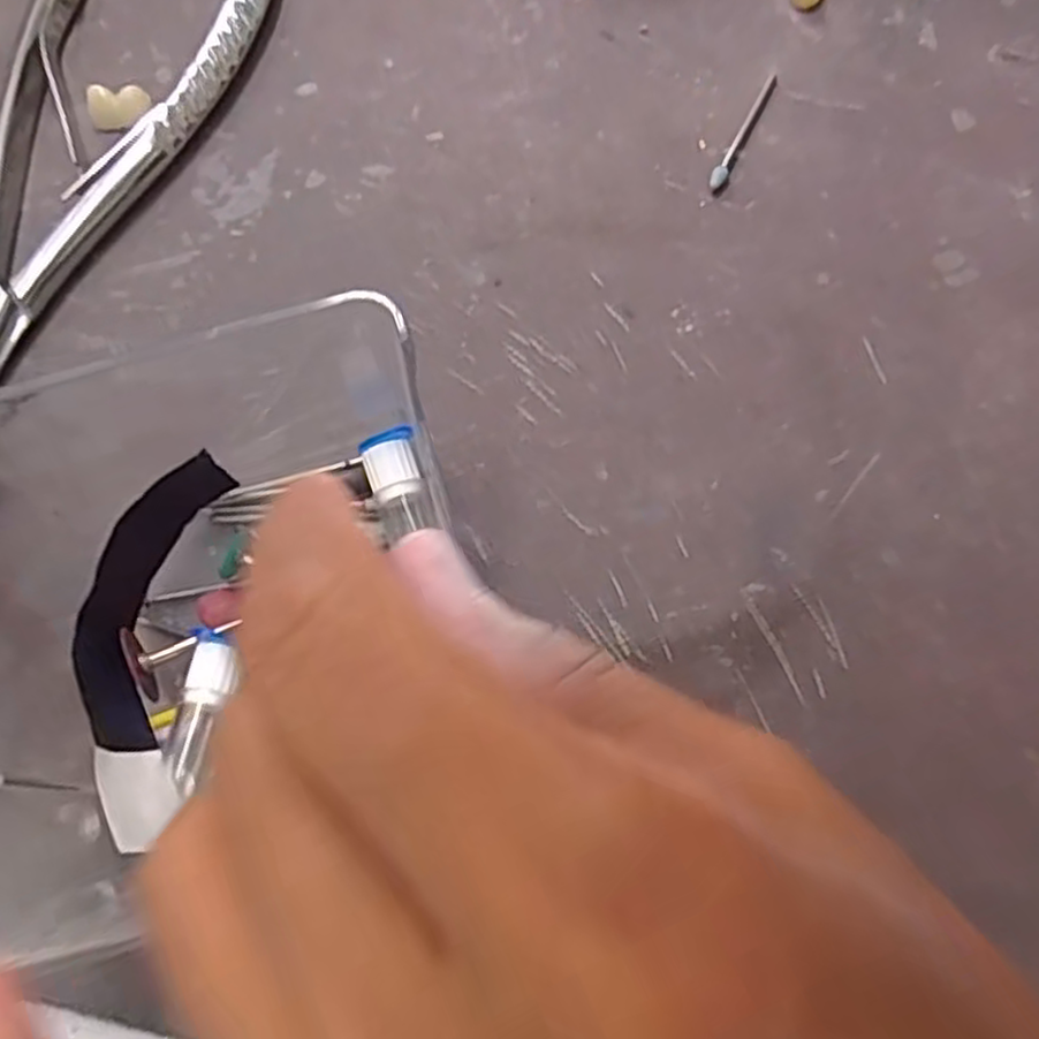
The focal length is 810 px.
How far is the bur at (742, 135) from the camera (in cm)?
22.6
